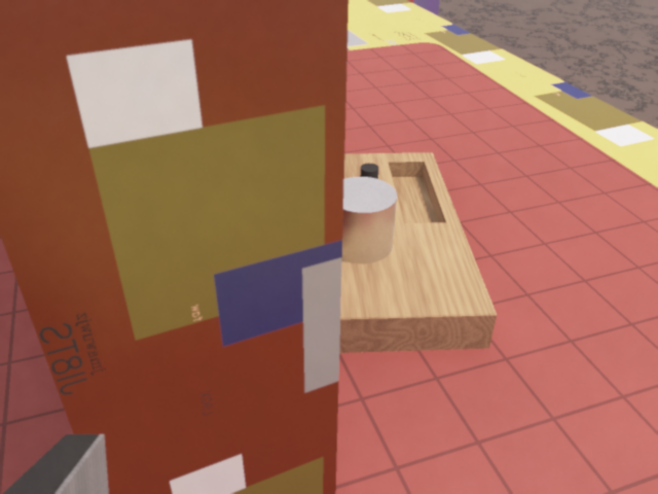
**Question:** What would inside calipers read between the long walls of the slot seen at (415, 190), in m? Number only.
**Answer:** 0.020

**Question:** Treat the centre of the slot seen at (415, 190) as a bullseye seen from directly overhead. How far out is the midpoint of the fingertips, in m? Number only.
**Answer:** 0.209

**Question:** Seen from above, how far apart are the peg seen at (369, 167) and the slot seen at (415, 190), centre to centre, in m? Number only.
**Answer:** 0.026

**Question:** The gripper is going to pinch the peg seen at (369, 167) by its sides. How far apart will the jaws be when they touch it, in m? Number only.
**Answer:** 0.009

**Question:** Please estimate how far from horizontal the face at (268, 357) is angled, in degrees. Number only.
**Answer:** 90

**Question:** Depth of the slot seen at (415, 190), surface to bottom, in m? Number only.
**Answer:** 0.009

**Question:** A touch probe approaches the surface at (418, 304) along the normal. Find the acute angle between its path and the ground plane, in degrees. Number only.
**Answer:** 90

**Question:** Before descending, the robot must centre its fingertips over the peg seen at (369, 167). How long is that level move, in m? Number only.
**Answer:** 0.197

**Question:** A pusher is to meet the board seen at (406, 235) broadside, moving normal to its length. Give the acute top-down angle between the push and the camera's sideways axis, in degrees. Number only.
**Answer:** 3

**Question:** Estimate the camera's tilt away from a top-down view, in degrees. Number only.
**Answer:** 54

